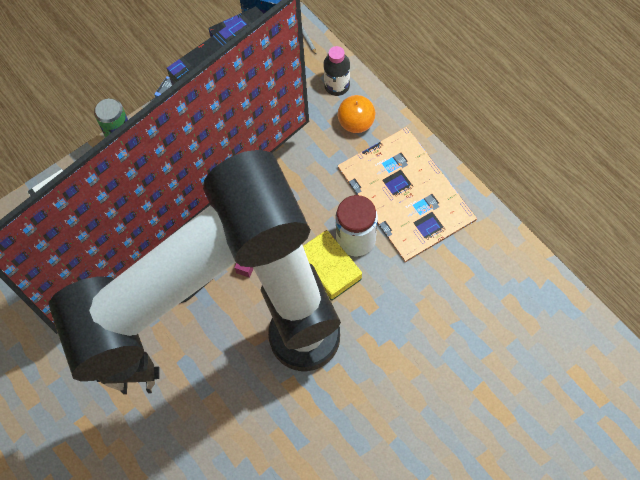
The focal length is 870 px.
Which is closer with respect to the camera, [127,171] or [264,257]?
[264,257]

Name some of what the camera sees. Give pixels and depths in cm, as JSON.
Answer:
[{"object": "monitor", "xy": [158, 164], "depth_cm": 133.7}, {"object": "book", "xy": [407, 194], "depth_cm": 163.9}]

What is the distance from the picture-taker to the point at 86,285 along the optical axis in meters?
1.11

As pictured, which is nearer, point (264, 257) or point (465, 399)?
point (264, 257)

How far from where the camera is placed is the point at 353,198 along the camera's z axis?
4.985 ft

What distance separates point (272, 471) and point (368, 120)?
672 millimetres

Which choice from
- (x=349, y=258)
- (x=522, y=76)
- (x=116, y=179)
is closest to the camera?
(x=116, y=179)

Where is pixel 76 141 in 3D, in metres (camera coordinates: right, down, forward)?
(-0.703, -0.284, 2.509)

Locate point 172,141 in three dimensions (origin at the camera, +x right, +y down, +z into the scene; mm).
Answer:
(-224, -150, 1321)

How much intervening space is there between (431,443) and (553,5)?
1681mm

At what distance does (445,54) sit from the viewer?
8.510 ft

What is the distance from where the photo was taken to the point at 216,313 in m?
1.56

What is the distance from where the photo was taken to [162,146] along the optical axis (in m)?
1.31

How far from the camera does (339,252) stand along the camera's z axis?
156.9cm

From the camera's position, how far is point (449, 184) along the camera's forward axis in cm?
164.5

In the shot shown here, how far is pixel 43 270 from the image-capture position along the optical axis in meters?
1.30

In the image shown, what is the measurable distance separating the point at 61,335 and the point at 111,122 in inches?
22.90

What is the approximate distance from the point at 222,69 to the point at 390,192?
0.48 meters
